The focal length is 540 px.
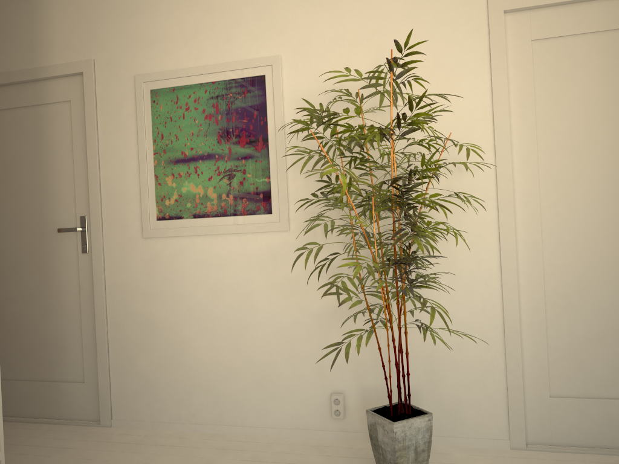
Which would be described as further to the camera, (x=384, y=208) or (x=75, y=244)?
(x=75, y=244)

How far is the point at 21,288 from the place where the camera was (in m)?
3.15

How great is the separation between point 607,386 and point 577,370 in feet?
0.45

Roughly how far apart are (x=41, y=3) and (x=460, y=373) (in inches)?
118

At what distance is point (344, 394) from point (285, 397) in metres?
0.30

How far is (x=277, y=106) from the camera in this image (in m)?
2.67

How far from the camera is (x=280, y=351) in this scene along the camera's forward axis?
2696 millimetres

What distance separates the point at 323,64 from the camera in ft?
8.60

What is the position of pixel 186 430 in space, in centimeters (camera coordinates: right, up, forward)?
(-65, -107, 283)

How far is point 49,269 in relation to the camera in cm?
309

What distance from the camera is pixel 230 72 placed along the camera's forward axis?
2736 mm

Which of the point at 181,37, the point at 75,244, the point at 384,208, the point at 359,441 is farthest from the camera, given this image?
the point at 75,244

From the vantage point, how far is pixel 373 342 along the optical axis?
8.44ft

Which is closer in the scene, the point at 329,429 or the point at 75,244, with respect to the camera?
the point at 329,429

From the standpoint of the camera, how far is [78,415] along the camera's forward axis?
3.04m

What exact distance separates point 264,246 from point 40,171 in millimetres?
1445

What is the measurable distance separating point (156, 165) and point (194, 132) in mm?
279

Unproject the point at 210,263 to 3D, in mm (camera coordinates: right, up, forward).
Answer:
(-518, -186, 2790)

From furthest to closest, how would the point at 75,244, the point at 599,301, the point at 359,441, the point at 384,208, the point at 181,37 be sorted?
the point at 75,244, the point at 181,37, the point at 359,441, the point at 599,301, the point at 384,208

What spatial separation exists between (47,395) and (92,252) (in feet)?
2.95

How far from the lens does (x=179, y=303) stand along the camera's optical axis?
2.84m

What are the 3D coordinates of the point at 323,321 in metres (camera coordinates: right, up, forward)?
(0.07, -0.46, 2.64)

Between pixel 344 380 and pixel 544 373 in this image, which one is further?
pixel 344 380
